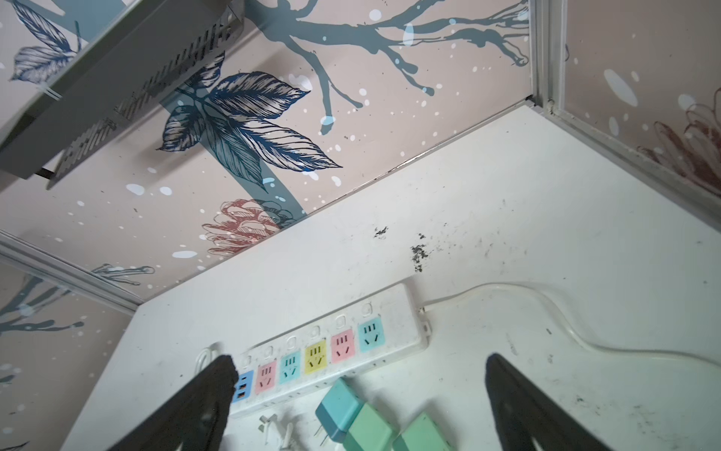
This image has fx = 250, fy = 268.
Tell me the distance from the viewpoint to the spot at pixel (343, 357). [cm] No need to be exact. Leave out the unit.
32
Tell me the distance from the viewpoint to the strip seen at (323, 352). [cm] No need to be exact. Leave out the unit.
34
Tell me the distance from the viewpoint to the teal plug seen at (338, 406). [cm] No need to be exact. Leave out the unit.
29
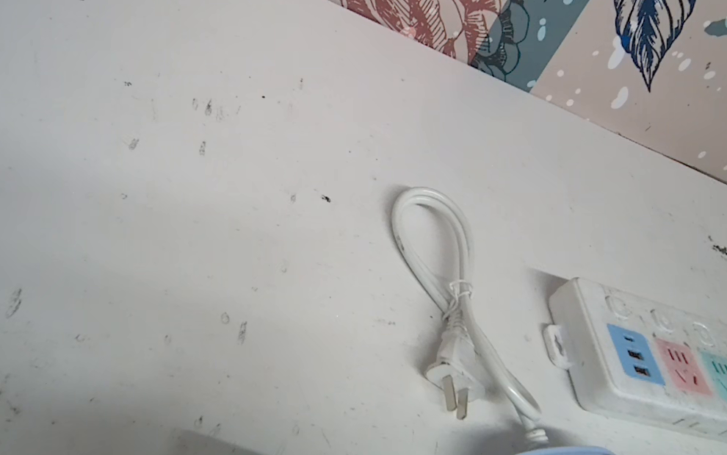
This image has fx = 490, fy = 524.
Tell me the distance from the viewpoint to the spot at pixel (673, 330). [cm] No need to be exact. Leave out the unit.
36
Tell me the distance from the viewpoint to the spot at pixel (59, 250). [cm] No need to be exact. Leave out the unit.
23
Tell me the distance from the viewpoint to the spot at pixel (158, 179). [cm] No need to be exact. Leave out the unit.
28
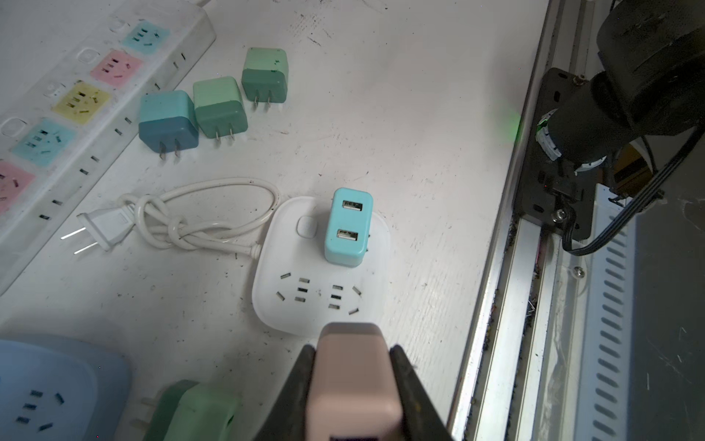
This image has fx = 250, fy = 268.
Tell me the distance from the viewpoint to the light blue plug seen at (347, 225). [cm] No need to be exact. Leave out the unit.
15
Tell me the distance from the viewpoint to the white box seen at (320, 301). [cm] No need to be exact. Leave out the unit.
18
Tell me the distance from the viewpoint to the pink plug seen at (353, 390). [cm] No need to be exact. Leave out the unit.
7
